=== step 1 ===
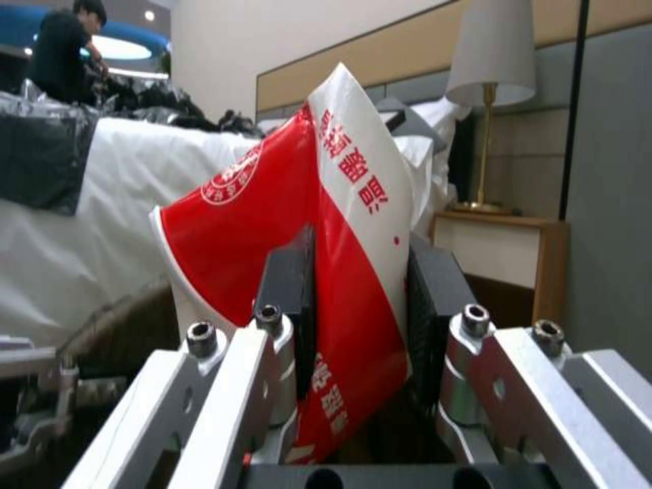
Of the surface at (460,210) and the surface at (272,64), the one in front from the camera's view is the surface at (460,210).
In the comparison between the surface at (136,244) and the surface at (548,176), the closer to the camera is the surface at (136,244).
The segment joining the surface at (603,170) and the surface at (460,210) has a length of 18.8 inches.
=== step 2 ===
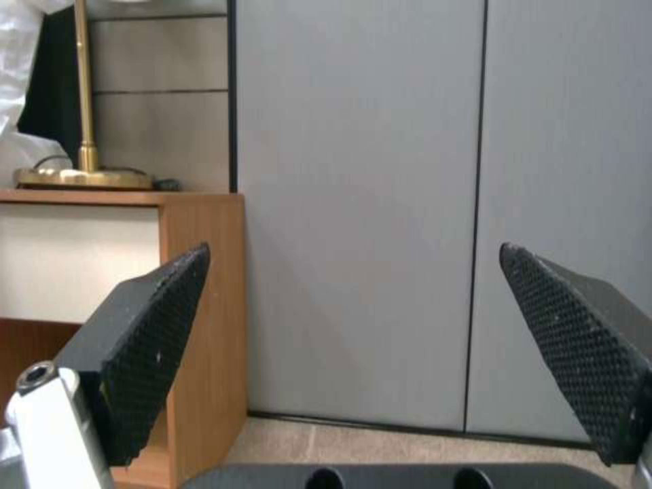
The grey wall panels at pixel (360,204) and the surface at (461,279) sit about 9.7 inches from each other.
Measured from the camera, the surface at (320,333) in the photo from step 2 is 30.7 inches away.
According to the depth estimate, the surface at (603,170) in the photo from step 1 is 44.1 inches from the camera.
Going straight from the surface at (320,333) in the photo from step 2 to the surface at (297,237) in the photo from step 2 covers 7.0 inches.
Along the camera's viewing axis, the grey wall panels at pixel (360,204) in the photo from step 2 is 28.4 inches out.
